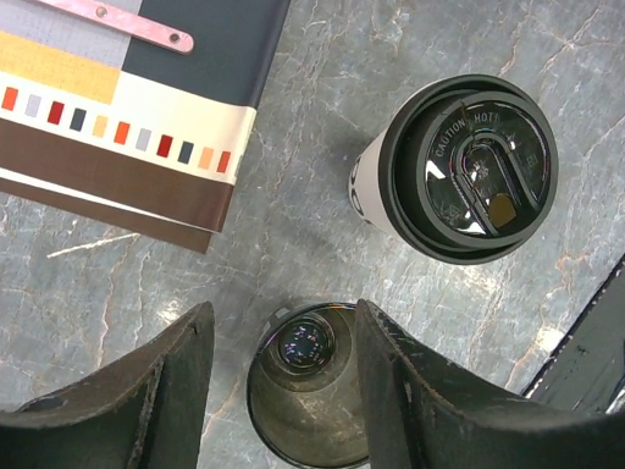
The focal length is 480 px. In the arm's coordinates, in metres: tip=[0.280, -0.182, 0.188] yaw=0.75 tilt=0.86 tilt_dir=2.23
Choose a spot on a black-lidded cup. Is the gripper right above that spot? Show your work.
Black-lidded cup: pixel (459, 176)
Going straight down, the gripper lands at: (258, 271)
Error right in the image: about 0.085 m
Error up in the image: about 0.050 m
Image right, in the arm's axes = (cos(yaw), sin(yaw)) = (cos(0.75), sin(0.75)) = (0.732, 0.682)
Image up, in the arm's axes = (-sin(yaw), cos(yaw)) = (-0.682, 0.732)
Move = error right * image right + error up * image up = 0.085 * (0.732, 0.682) + 0.050 * (-0.682, 0.732) = (0.028, 0.095) m
Target = tip + move = (0.280, -0.182) + (0.028, 0.095) = (0.308, -0.087) m
Length of the move = sqrt(0.028^2 + 0.095^2) = 0.099 m
Lined up (within 0.02 m)? 0.099 >= 0.02, so no
